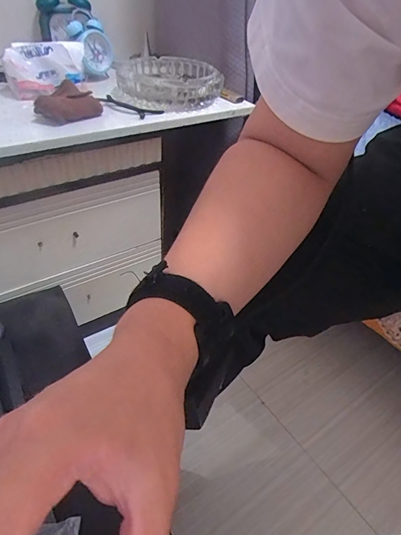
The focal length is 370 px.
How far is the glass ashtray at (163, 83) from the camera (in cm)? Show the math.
Endpoints: (116, 82), (224, 82)
Actual size ≈ 19.9 cm
Apparent size = 224 - 116 = 108 px
Depth = focal length × actual size / apparent size = 370 × 19.9 / 108 = 68.2 cm
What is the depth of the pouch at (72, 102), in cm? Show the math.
Endpoints: (34, 112), (97, 98)
Actual size ≈ 9.9 cm
Apparent size = √((97 - 34)² + (112 - 98)²) = 65 px
Depth = focal length × actual size / apparent size = 370 × 9.9 / 65 = 56.4 cm
